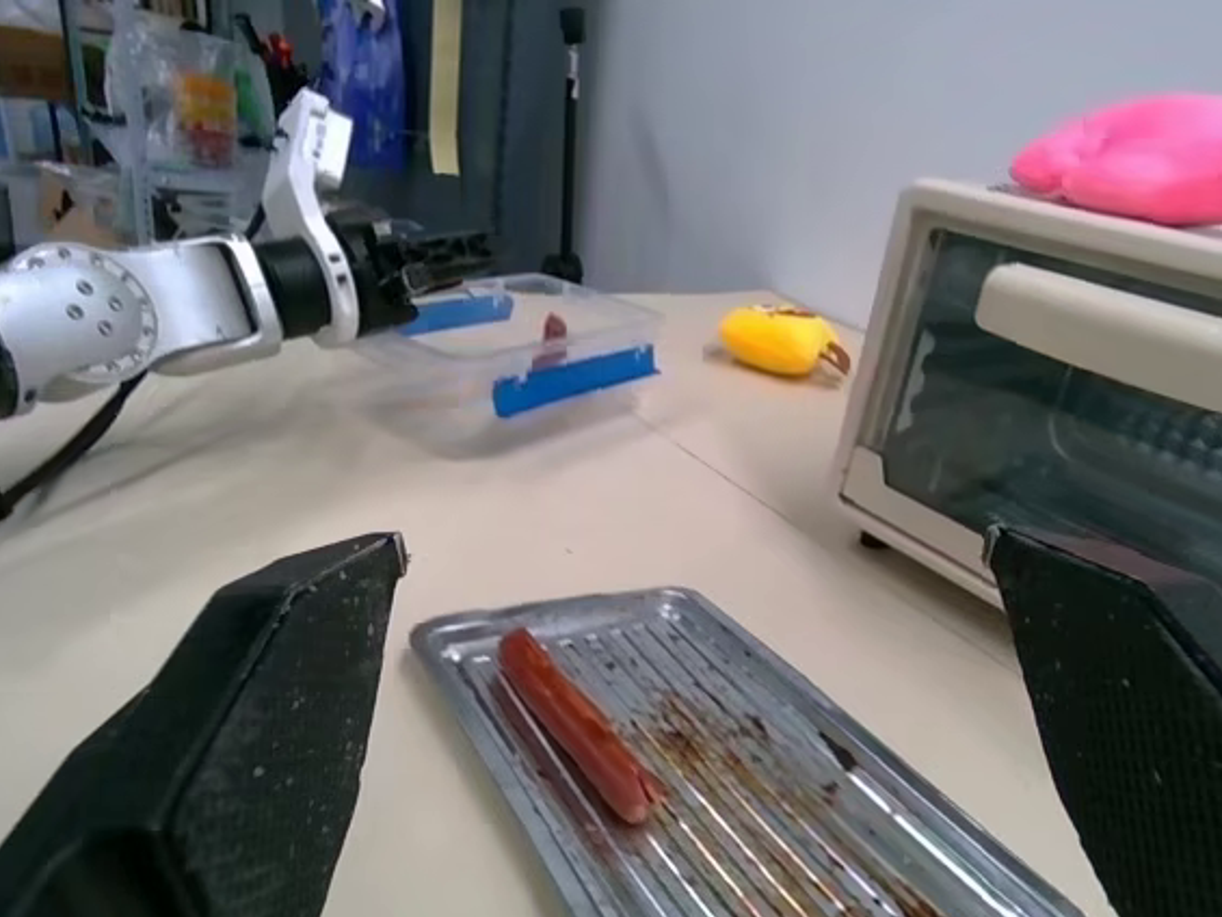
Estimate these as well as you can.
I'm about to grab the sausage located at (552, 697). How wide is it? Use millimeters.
17mm.
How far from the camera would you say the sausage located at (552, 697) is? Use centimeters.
30.0cm.
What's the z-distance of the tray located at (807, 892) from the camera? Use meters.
0.259m.
